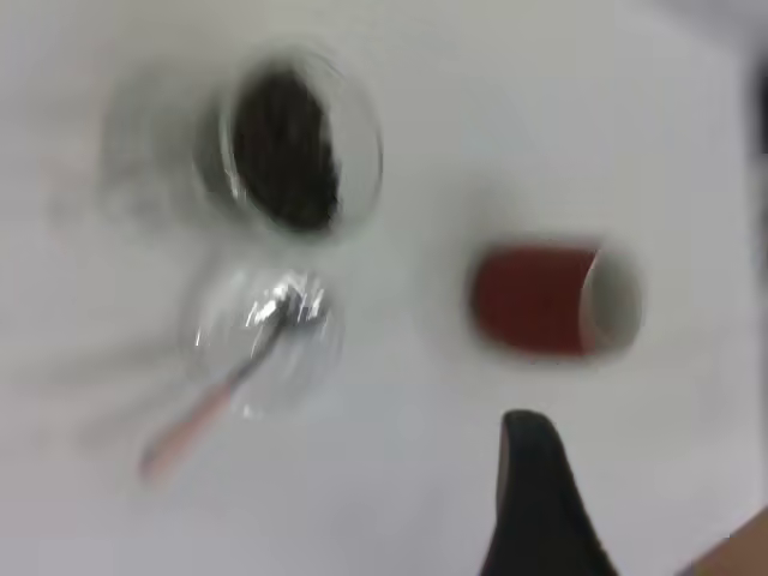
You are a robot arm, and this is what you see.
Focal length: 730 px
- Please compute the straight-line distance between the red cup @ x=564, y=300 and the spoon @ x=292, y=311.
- 6.6in
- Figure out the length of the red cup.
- 4.5in
